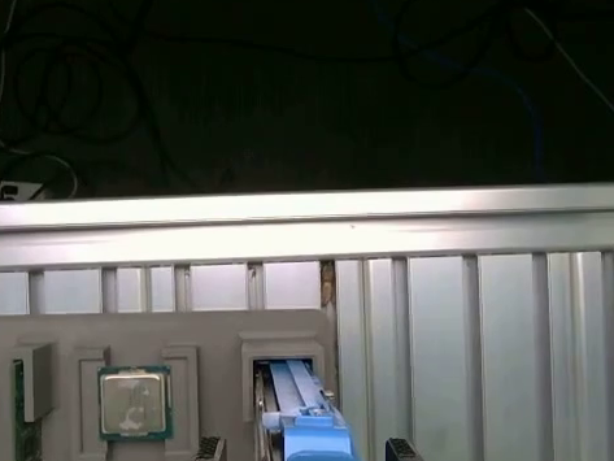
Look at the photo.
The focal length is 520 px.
With the camera turned upside down around its lens axis, which side of the disk would the processor chip located at (134, 403) be on, left or right?
Answer:
Right.
If a torch held at the camera lights two identical objects, which ends up lit more weakly, the processor chip located at (134, 403) or the disk?
Answer:
The processor chip.
Where, right or left, would the processor chip located at (134, 403) be in a left-right mirrored copy of the picture?
Answer:
Right.
Imagine walking toward the camera from a point far beyond both objects along its line of sight. Which would you reach first, the processor chip located at (134, 403) or the disk?
Answer:
The processor chip.
